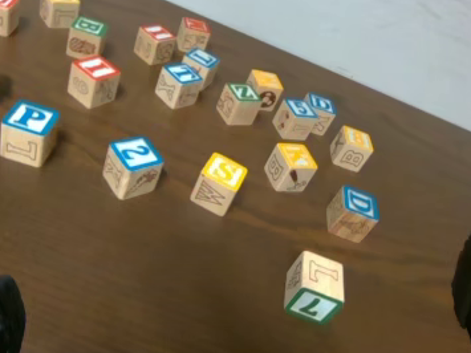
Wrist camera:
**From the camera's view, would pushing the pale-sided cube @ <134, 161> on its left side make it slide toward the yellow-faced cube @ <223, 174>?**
yes

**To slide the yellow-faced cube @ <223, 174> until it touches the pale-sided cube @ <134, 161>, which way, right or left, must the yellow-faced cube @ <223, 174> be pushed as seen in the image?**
left

